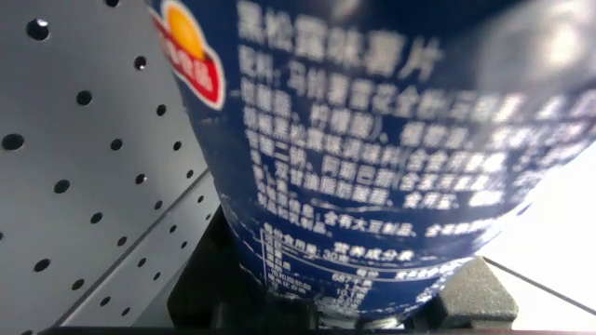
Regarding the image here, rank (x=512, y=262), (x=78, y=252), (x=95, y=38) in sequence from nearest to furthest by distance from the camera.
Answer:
(x=95, y=38) → (x=78, y=252) → (x=512, y=262)

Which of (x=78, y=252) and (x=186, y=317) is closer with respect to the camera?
(x=186, y=317)

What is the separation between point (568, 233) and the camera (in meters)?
0.239

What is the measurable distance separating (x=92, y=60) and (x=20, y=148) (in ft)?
0.113

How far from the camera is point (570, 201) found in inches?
10.15

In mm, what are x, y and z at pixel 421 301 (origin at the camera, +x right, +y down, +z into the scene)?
(27, 29, 68)

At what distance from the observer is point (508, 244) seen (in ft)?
0.758

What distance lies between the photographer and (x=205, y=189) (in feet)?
0.628

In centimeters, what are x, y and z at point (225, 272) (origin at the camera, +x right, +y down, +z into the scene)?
(-2.0, 2.7, 8.1)

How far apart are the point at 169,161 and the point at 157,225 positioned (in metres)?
0.039

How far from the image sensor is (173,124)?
144mm

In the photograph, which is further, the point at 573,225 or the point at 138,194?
the point at 573,225

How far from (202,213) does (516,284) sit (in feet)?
0.720

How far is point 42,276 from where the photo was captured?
11.7 cm

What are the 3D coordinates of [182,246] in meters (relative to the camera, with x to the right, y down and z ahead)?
(-0.075, 0.049, 0.197)

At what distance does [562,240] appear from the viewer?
0.771 ft

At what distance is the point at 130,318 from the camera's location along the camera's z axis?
17.8cm

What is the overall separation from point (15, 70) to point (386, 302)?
111 mm

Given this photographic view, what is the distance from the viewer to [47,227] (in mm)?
109

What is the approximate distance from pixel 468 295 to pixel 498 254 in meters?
0.188

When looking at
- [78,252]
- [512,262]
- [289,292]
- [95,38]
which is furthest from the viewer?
[512,262]

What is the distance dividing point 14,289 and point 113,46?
0.094 meters

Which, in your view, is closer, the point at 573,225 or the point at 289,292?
the point at 289,292
